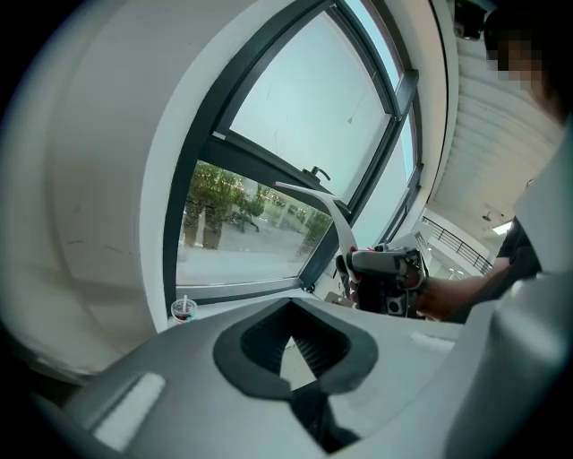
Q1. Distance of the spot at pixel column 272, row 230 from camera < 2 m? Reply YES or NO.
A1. YES

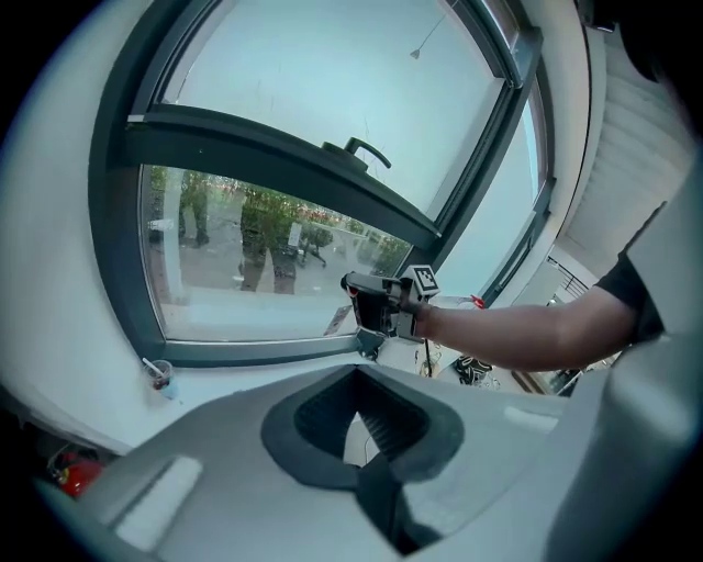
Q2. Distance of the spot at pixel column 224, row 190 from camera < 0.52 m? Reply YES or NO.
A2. YES

